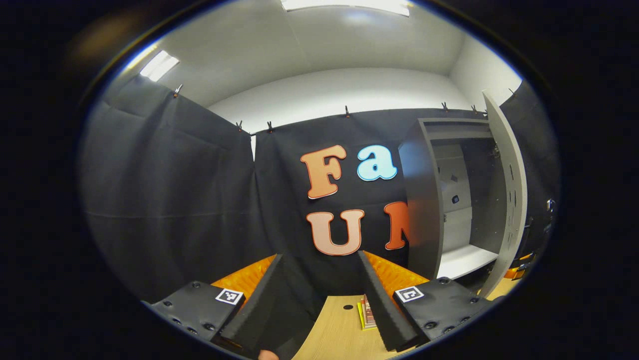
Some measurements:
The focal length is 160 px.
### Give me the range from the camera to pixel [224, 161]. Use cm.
73.4

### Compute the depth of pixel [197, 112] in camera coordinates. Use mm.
521

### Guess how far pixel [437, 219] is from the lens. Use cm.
37.5

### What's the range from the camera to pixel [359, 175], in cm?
89.6

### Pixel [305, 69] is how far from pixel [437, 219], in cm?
235.1

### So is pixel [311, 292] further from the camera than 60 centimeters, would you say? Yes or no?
Yes

